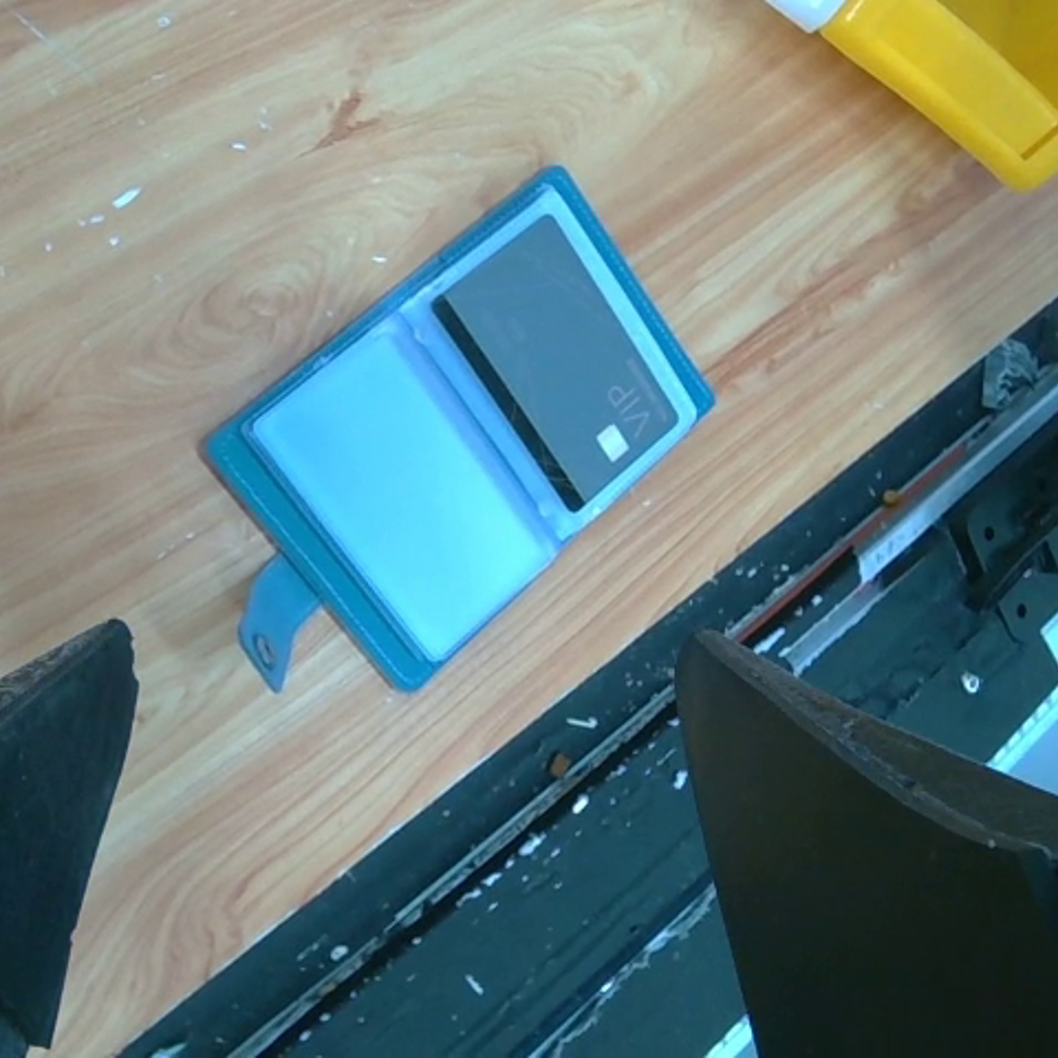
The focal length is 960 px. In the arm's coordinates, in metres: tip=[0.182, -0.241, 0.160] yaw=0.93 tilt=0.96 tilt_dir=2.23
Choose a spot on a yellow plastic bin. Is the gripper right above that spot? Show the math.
Yellow plastic bin: pixel (990, 93)
Spot straight below the gripper: (241, 609)
Gap right in the picture ~ 0.272 m
Gap up in the picture ~ 0.190 m
Picture right, in the arm's axes = (cos(yaw), sin(yaw)) = (cos(0.93), sin(0.93)) = (0.598, 0.802)
Picture up, in the arm's axes = (-sin(yaw), cos(yaw)) = (-0.802, 0.598)
Move = gap right * picture right + gap up * picture up = 0.272 * (0.598, 0.802) + 0.190 * (-0.802, 0.598) = (0.010, 0.332) m
Goal = tip + move = (0.182, -0.241) + (0.010, 0.332) = (0.192, 0.091) m
Length of the move = sqrt(0.010**2 + 0.332**2) = 0.332 m
Lined up (within 0.02 m)? 0.332 >= 0.02, so no
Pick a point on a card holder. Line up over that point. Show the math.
Card holder: pixel (419, 463)
Spot straight below the gripper: (241, 609)
Gap right in the picture ~ 0.057 m
Gap up in the picture ~ 0.045 m
Picture right, in the arm's axes = (cos(yaw), sin(yaw)) = (cos(0.93), sin(0.93)) = (0.598, 0.802)
Picture up, in the arm's axes = (-sin(yaw), cos(yaw)) = (-0.802, 0.598)
Move = gap right * picture right + gap up * picture up = 0.057 * (0.598, 0.802) + 0.045 * (-0.802, 0.598) = (-0.002, 0.073) m
Goal = tip + move = (0.182, -0.241) + (-0.002, 0.073) = (0.180, -0.168) m
Length of the move = sqrt((-0.002)**2 + 0.073**2) = 0.073 m
Lined up already (within 0.02 m)? 0.073 >= 0.02, so no
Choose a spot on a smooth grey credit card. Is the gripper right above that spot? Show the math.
Smooth grey credit card: pixel (530, 320)
Spot straight below the gripper: (241, 609)
Gap right in the picture ~ 0.094 m
Gap up in the picture ~ 0.093 m
Picture right, in the arm's axes = (cos(yaw), sin(yaw)) = (cos(0.93), sin(0.93)) = (0.598, 0.802)
Picture up, in the arm's axes = (-sin(yaw), cos(yaw)) = (-0.802, 0.598)
Move = gap right * picture right + gap up * picture up = 0.094 * (0.598, 0.802) + 0.093 * (-0.802, 0.598) = (-0.018, 0.131) m
Goal = tip + move = (0.182, -0.241) + (-0.018, 0.131) = (0.164, -0.110) m
Length of the move = sqrt((-0.018)**2 + 0.131**2) = 0.132 m
Lined up (within 0.02 m)? 0.132 >= 0.02, so no
